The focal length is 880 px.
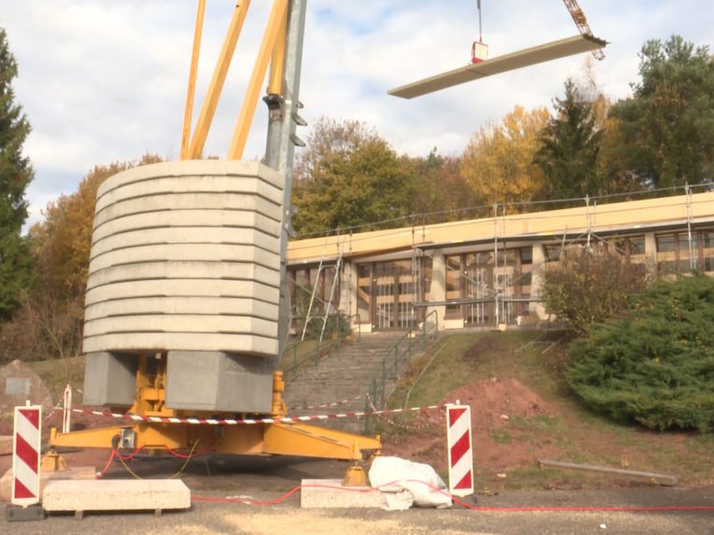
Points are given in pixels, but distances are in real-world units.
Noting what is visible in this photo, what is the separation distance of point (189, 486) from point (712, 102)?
102ft

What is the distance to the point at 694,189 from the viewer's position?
35.1 meters

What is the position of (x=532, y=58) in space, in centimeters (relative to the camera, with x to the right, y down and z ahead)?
(372, -443, 1870)

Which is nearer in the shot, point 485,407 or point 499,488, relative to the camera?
point 499,488

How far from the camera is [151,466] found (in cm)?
1461

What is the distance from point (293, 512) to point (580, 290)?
37.6 ft

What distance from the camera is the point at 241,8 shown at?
13896 mm

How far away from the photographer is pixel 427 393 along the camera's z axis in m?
18.9

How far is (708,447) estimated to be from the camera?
14.2 metres

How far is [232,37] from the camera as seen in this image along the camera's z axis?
1377 cm

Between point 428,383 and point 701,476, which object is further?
point 428,383

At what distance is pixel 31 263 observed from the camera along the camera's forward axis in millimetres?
36384

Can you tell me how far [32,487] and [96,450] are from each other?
263 inches

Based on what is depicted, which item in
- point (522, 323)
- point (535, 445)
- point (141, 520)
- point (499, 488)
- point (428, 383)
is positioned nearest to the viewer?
point (141, 520)

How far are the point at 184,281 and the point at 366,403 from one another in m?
7.86

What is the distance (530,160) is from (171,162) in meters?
33.6

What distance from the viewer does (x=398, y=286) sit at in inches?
1167

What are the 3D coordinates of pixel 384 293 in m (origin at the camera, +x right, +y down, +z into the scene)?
(0.93, 0.87, 29.96)

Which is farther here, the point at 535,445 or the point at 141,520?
the point at 535,445

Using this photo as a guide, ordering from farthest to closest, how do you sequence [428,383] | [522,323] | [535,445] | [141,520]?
[522,323] > [428,383] > [535,445] > [141,520]

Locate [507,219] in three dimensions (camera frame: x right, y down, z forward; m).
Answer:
(4.52, -1.44, 26.53)

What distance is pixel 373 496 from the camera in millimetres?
9530

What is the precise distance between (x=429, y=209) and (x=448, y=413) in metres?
36.0
